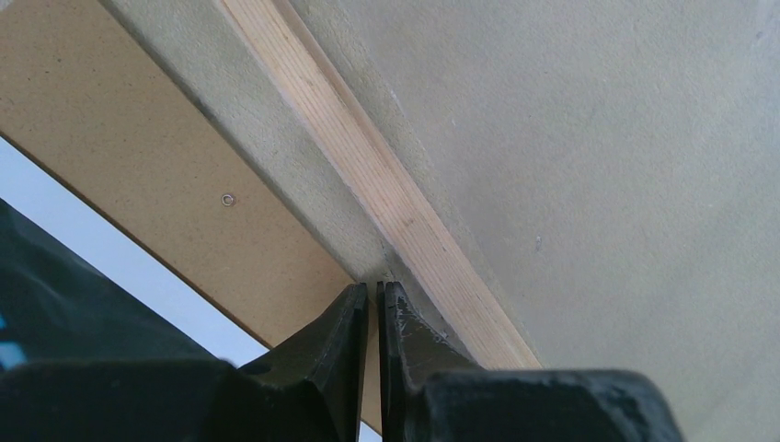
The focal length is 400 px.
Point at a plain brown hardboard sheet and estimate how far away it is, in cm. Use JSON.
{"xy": [98, 117], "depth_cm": 13.1}
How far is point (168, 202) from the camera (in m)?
0.14
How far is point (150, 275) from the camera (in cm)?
14.2
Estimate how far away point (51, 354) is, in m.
0.14
